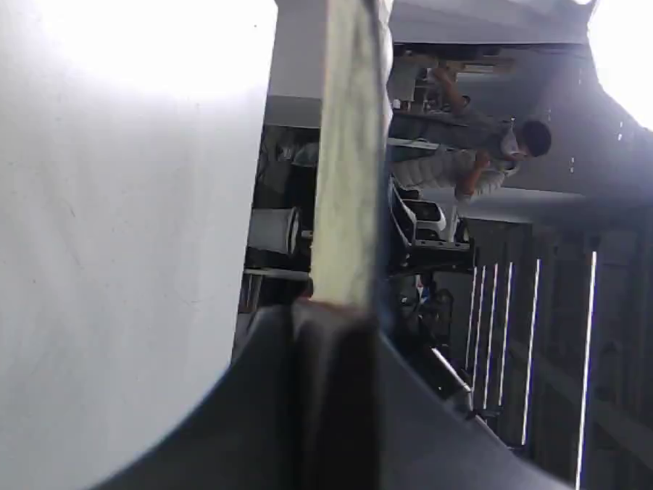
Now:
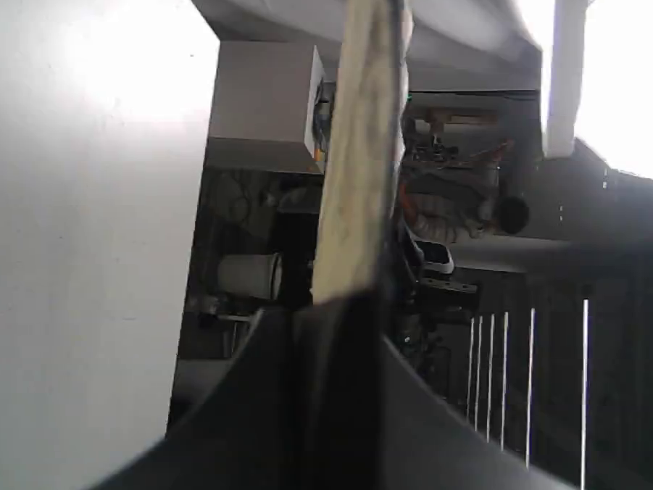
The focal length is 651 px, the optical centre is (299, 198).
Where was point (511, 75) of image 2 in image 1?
[541, 29]
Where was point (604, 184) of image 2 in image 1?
[619, 136]
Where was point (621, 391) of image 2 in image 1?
[625, 341]
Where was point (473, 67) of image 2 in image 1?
[501, 18]
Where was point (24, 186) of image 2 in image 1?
[119, 184]
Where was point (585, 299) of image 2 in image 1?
[594, 250]
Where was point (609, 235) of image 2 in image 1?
[622, 187]
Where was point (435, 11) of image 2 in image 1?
out of view
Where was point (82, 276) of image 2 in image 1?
[165, 267]
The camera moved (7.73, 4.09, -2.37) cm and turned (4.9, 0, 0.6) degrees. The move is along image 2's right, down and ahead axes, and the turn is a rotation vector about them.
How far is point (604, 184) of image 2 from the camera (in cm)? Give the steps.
Match in image 1: (619, 136)
Lens distortion: small
Without the rotation = (619, 136) rotated by (-4.9, 0, -0.6) degrees = (617, 189)
Shift in x = 617 - 604 = 13 px
Pixels from centre = 617 - 299 = 318 px
Depth = (focal length * move right - pixels from centre * move ahead) / shift = (651 * 7.73 - 318 * (-2.37)) / 13 = (5032.23 - (-753.66)) / 13 = 5785.89 / 13 = 445.1 cm
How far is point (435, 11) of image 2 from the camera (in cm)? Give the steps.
Match in image 1: out of view, so can't triangulate
Depth by eye: about 235.4 cm
